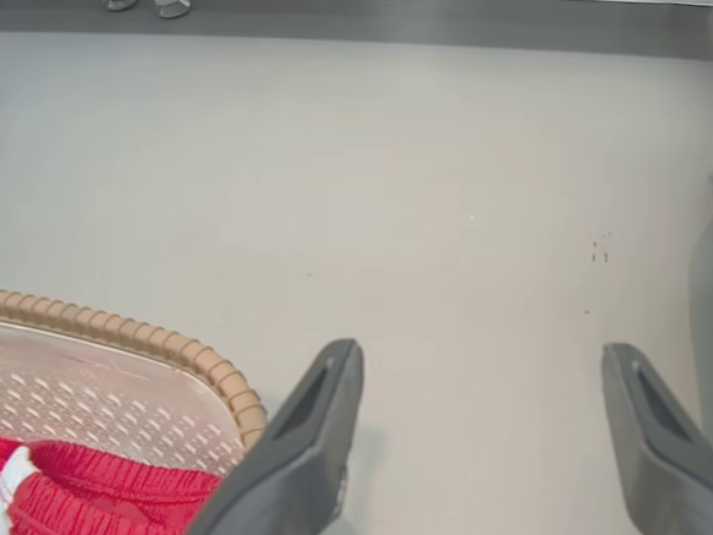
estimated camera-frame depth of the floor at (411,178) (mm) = 487
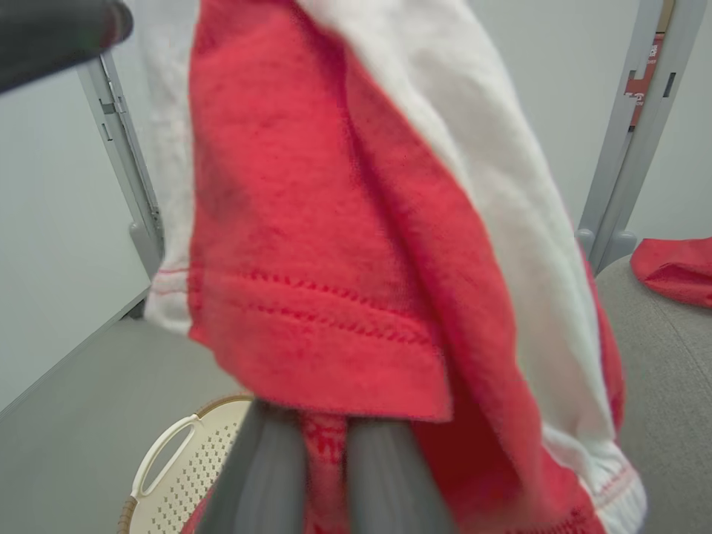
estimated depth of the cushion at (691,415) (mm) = 289
